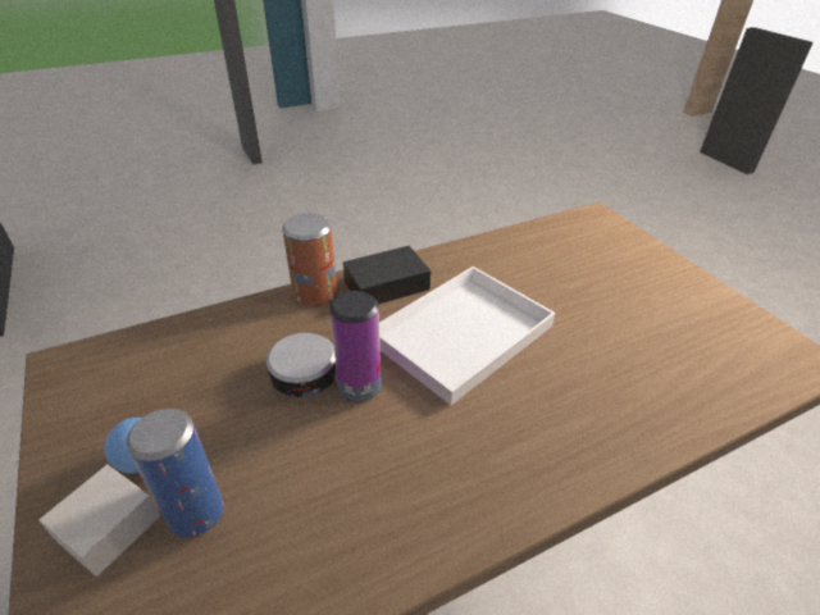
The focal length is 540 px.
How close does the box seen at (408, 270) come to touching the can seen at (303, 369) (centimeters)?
10.0 centimeters

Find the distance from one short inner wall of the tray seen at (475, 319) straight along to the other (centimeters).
20.4 centimeters

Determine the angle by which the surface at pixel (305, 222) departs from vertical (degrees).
90 degrees

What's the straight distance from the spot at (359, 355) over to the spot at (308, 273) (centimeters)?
19.7 centimeters

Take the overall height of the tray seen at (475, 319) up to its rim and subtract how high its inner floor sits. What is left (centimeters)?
2.2 centimeters

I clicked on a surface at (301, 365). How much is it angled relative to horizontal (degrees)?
0 degrees

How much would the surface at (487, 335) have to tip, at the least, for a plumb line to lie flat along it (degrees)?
90 degrees

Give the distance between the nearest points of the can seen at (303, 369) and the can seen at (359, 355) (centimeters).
0.6 centimeters

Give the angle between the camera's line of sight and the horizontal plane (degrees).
40 degrees

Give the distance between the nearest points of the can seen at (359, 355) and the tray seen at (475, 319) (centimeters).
3.5 centimeters

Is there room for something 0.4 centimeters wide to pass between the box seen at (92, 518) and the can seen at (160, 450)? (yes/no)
Yes

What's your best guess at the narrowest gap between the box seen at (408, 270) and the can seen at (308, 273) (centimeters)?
1.7 centimeters

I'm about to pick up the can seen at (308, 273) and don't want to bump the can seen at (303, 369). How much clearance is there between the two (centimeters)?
8.7 centimeters

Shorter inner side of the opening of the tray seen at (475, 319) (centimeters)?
14.5 centimeters

